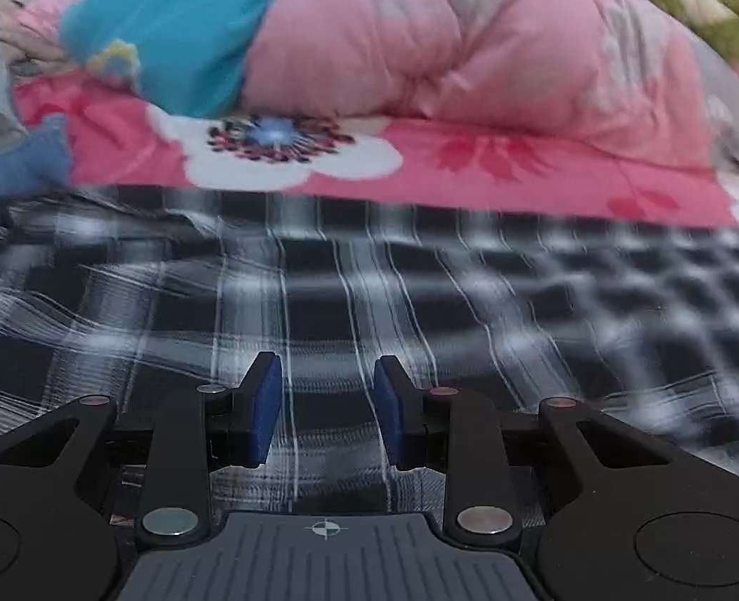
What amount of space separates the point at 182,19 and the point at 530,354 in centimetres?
43.4

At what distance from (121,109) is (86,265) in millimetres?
282

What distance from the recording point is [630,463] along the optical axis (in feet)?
0.257

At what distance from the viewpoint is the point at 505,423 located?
0.308 ft

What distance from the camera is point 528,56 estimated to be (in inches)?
18.41

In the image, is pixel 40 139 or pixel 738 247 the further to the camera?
pixel 738 247

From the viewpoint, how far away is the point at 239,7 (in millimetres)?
436

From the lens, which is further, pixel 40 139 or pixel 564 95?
pixel 564 95

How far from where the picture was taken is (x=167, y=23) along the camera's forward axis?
439 millimetres

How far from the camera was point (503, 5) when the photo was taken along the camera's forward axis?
45.8cm

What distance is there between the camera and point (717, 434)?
20.5cm

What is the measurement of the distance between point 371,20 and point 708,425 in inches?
16.78

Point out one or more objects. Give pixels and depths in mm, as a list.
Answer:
- pink quilt [454,24]: 475 mm
- bed [504,173]: 473 mm
- plaid garment [326,287]: 268 mm

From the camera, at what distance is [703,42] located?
476 millimetres

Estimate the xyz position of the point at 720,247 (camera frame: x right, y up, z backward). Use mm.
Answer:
(308, 37, -390)

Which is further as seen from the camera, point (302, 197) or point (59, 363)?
point (302, 197)

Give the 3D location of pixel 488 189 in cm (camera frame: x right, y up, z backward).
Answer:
(10.3, 9.3, -44.2)

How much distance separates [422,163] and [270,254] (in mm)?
233
